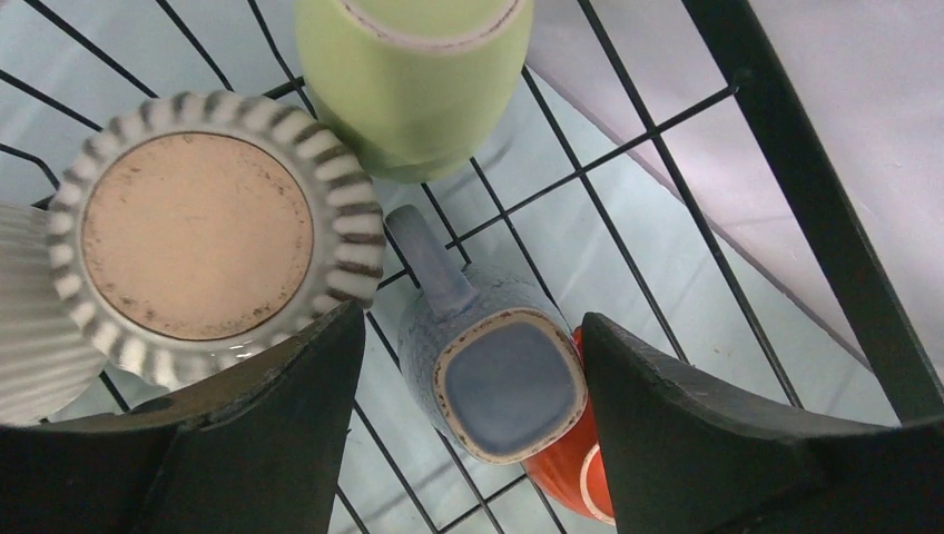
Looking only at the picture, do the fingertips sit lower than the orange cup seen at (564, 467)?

No.

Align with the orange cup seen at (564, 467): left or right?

Right.

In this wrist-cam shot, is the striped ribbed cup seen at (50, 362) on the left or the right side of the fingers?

Left.

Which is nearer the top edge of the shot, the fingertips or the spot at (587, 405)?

The fingertips.

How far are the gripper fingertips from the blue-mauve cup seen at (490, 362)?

About 0.6in.

